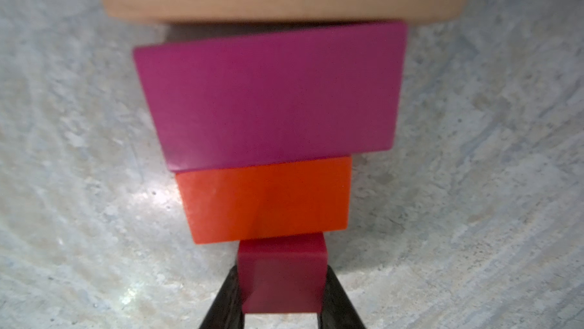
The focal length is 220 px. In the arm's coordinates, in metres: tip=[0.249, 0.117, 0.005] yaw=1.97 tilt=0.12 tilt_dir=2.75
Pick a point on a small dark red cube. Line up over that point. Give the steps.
Small dark red cube: pixel (282, 263)
Spot straight below the gripper: (280, 291)
Error right in the picture ≈ 0.000 m
Error up in the picture ≈ 0.026 m
Picture right, in the arm's axes = (cos(yaw), sin(yaw)) = (cos(1.97), sin(1.97)) = (-0.389, 0.921)
Picture up, in the arm's axes = (-sin(yaw), cos(yaw)) = (-0.921, -0.389)
Move = error right * picture right + error up * picture up = 0.000 * (-0.389, 0.921) + 0.026 * (-0.921, -0.389) = (-0.024, -0.010) m
Goal = tip + move = (0.249, 0.117) + (-0.024, -0.010) = (0.225, 0.107) m
Length of the move = sqrt((-0.024)^2 + (-0.010)^2) = 0.026 m
Lined up already (within 0.02 m)? 0.026 >= 0.02, so no
